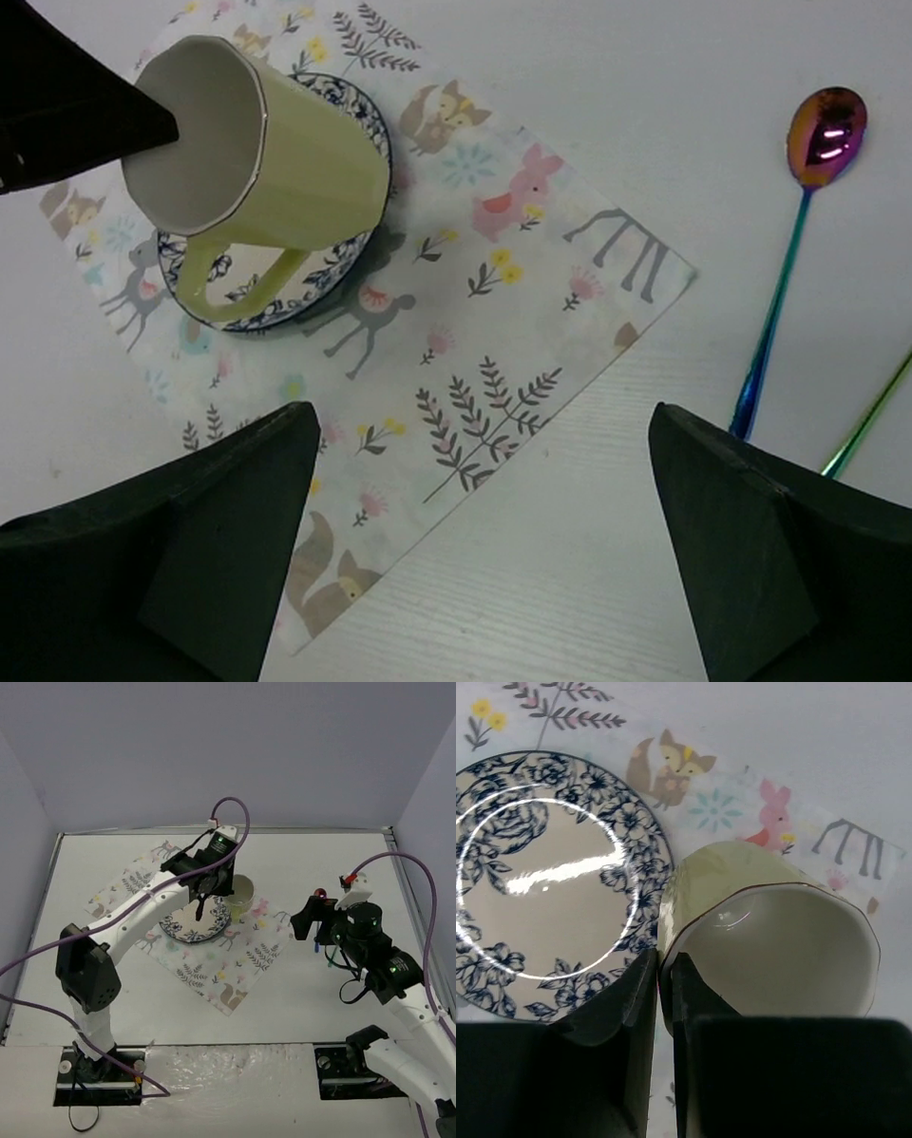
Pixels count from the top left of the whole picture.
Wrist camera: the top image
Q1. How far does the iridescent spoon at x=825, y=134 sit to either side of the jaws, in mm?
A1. Right 190 millimeters

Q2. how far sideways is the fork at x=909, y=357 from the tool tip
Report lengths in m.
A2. Right 0.221 meters

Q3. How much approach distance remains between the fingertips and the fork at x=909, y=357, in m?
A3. ~0.109 meters

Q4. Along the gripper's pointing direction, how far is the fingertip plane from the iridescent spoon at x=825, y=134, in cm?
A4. ~21.5 centimeters

